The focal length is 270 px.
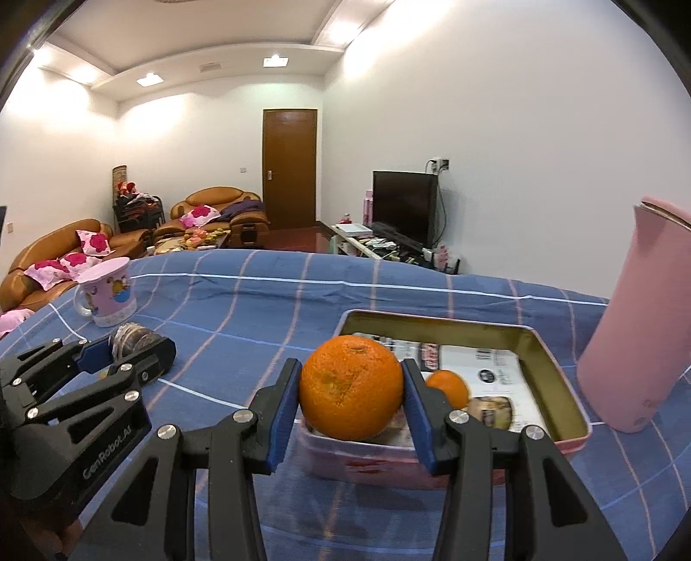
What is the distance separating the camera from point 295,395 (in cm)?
9.9

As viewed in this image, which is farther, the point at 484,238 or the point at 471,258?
the point at 471,258

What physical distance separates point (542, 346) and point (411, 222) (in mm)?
1523

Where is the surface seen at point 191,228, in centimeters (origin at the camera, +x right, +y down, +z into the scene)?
(-193.5, -84.3, 278.9)

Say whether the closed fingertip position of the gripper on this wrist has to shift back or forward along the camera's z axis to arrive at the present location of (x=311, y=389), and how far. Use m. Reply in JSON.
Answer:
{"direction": "back", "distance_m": 0.031}

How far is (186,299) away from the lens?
1.106 feet

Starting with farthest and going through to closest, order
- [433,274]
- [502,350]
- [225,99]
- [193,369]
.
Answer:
[225,99] > [433,274] > [502,350] > [193,369]

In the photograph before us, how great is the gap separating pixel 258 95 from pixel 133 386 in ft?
15.337

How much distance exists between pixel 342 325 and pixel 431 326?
0.089 m

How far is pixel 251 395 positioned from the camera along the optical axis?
0.206m

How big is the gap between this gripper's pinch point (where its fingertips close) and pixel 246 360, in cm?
16.1

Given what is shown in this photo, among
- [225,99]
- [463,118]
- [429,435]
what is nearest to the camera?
[429,435]

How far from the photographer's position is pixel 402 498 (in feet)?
0.424

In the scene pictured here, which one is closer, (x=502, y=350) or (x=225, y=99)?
(x=502, y=350)

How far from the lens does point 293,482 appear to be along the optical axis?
139 millimetres

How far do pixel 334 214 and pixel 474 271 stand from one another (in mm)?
2641

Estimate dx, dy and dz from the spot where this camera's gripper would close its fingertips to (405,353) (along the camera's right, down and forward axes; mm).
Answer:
(57, 20, 130)

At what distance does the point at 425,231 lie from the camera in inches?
58.92

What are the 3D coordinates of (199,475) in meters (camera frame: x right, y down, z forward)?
(-0.101, 0.122, 0.129)

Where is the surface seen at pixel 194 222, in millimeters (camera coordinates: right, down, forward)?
(-1930, -941, 2825)

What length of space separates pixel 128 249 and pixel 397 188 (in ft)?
9.300

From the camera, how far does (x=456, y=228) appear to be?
1.422 meters

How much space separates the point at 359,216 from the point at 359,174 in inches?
18.43

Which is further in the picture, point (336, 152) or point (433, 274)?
point (336, 152)

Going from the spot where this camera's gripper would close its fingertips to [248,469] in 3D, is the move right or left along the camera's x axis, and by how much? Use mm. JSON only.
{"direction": "left", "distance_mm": 29}

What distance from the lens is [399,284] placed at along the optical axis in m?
0.304

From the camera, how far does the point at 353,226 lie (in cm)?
221.1
